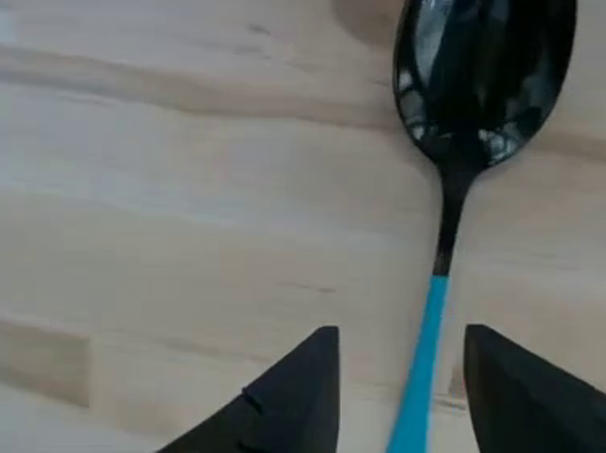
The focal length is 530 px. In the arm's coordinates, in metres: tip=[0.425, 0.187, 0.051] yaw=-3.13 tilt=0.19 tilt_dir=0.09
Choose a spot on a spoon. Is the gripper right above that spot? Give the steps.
Spoon: pixel (449, 237)
Spot straight below the gripper: (429, 248)
Error right in the image ≈ 0.006 m
Error up in the image ≈ 0.005 m
Image right, in the arm's axes = (cos(yaw), sin(yaw)) = (cos(-3.13), sin(-3.13)) = (-1.000, -0.012)
Image up, in the arm's axes = (-sin(yaw), cos(yaw)) = (0.012, -1.000)
Move = error right × image right + error up × image up = 0.006 × (-1.000, -0.012) + 0.005 × (0.012, -1.000) = (-0.006, -0.005) m
Target = tip + move = (0.425, 0.187) + (-0.006, -0.005) = (0.419, 0.182) m
Length of the move = √((-0.006)² + (-0.005)²) = 0.008 m
Lined up (within 0.02 m)? 0.008 < 0.02, so yes
